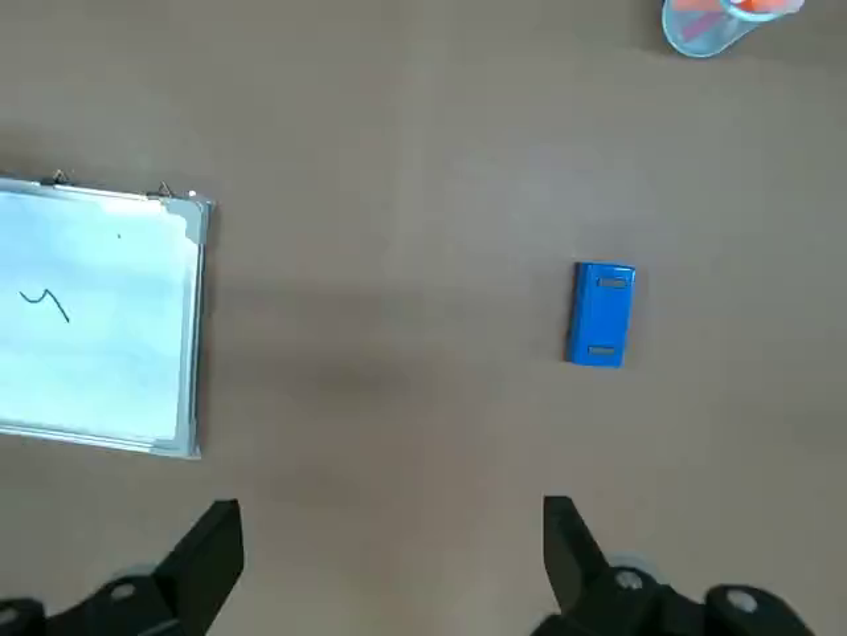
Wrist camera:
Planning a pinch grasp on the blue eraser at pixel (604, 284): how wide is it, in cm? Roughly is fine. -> 6 centimeters.
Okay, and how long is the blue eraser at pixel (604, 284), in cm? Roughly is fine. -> 11 centimeters.
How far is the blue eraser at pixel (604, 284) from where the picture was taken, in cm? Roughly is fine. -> 53 centimeters.
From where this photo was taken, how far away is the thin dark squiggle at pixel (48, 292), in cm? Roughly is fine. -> 58 centimeters.
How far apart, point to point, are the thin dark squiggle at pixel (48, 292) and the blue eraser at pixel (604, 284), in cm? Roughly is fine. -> 61 centimeters.
